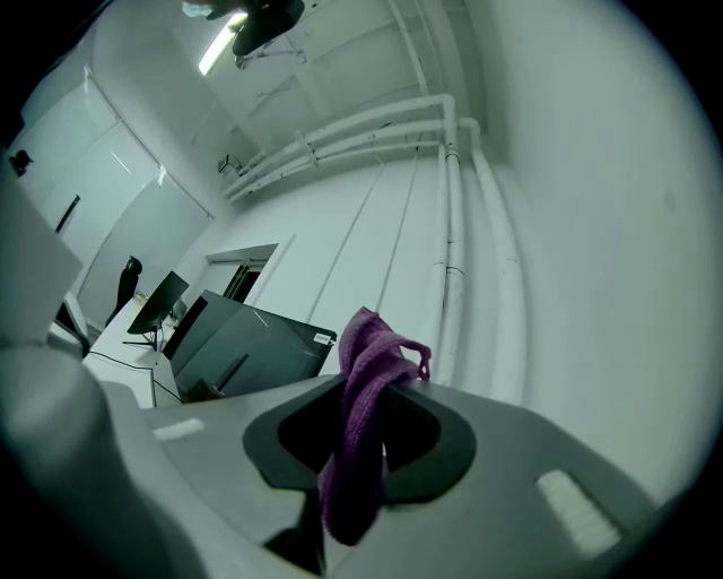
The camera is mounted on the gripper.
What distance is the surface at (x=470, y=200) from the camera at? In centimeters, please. 76.9 cm.
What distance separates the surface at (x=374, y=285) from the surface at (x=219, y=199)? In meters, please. 3.406 m.
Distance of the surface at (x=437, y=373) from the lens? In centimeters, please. 40.8 cm.
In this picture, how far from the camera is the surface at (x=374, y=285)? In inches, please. 28.4 in.
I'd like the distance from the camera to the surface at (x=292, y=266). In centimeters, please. 102.7 cm.
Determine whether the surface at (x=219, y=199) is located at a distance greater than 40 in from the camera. Yes.
